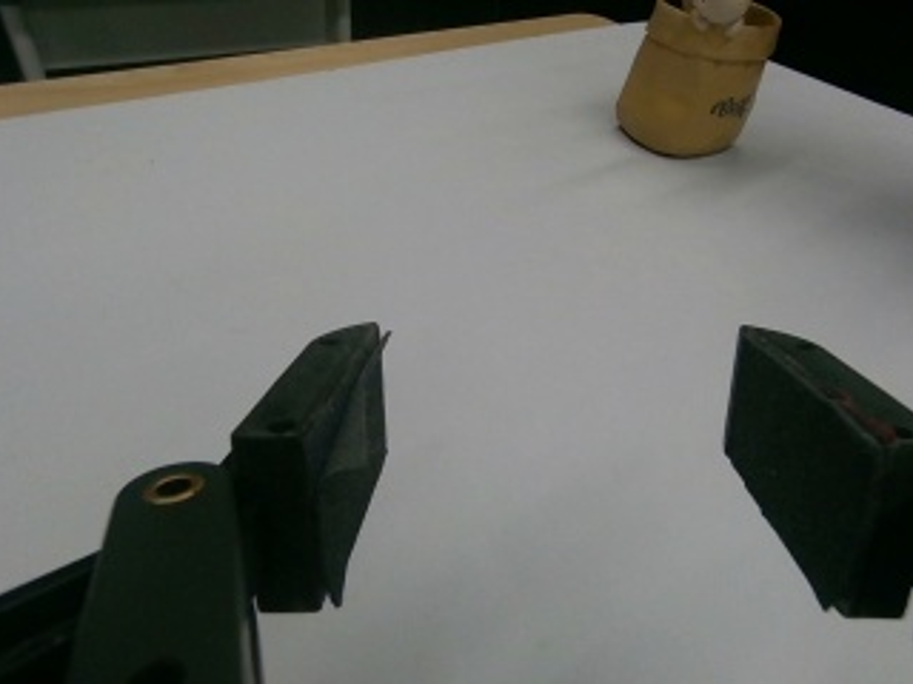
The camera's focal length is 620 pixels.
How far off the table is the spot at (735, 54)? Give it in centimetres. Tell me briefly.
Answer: Its height is 7 centimeters.
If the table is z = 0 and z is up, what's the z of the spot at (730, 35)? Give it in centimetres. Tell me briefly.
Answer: Its height is 8 centimeters.
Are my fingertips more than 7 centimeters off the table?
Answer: Yes.
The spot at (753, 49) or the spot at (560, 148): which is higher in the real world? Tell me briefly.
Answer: It's the spot at (753, 49).
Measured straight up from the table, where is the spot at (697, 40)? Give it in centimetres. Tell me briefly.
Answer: It's 7 centimeters up.
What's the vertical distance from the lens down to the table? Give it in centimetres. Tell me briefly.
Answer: The camera is at 16 centimeters.
